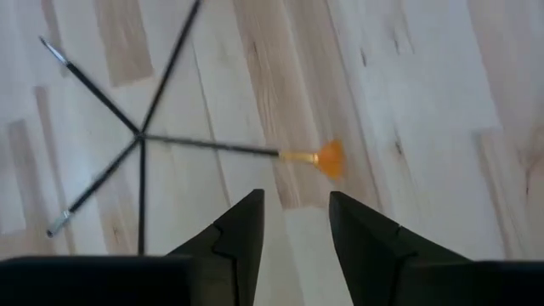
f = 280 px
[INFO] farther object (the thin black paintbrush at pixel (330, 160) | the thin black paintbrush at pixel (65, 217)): the thin black paintbrush at pixel (65, 217)
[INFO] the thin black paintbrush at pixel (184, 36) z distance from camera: 24.8 cm
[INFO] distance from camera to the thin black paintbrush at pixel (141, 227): 25.8 cm
